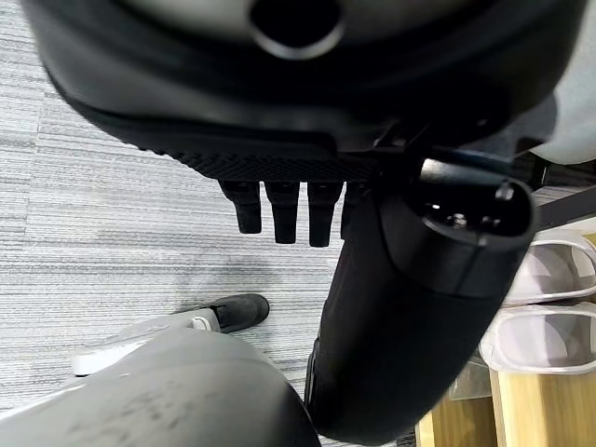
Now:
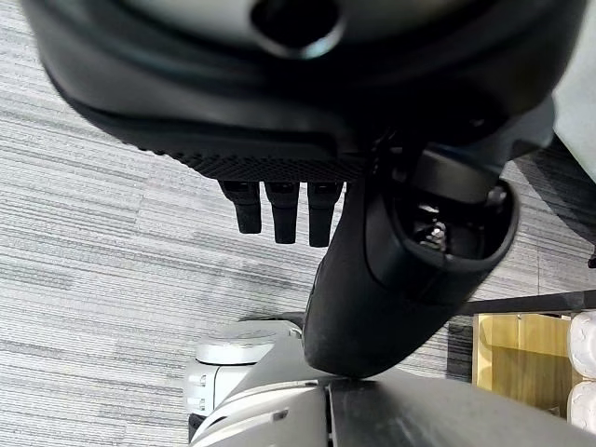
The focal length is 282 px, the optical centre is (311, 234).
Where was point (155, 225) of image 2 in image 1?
[49, 231]
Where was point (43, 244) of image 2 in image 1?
out of view
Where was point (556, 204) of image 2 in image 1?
hidden
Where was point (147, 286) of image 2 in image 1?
[54, 299]
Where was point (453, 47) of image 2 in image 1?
on the gripper
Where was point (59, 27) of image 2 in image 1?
on the gripper
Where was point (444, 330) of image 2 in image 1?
hidden
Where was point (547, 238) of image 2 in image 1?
hidden
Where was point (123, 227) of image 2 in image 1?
[12, 239]
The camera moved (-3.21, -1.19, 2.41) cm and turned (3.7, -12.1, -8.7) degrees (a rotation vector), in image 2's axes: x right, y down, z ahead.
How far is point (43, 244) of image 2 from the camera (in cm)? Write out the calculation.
Match in image 1: out of view, so can't triangulate
Estimated depth ~ 43.1 cm
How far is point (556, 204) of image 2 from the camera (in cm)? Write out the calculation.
Match in image 1: hidden, so can't triangulate
Estimated depth ~ 63.2 cm
